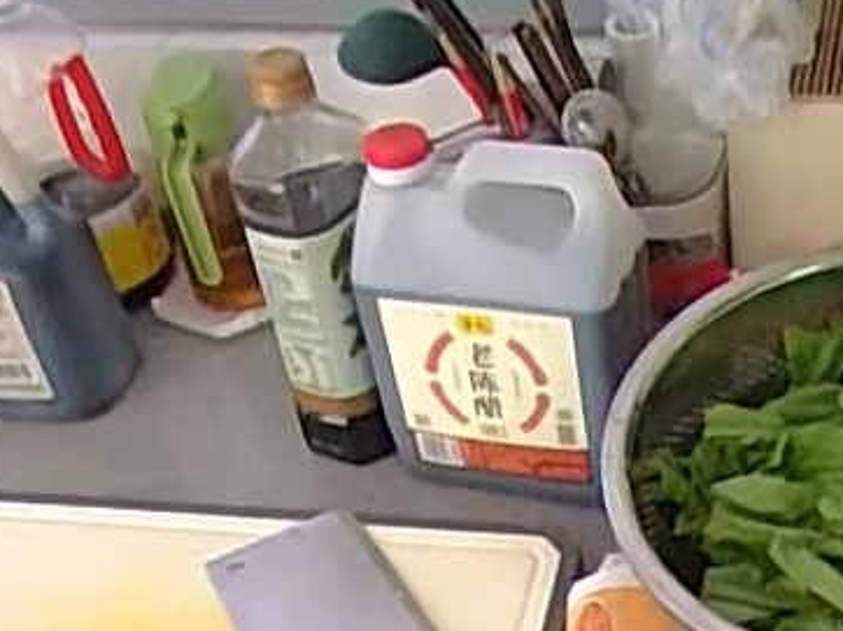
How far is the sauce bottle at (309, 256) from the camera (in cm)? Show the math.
Edge pixels: (288, 47), (324, 457)
Real span ≈ 25.9 cm
Apparent span = √((324 − 288)² + (457 − 47)²) = 412 px
Focal length ≈ 1380 px
Depth = focal length × real span ÷ apparent span = 1380 × 25.9 ÷ 412 = 86.8 cm
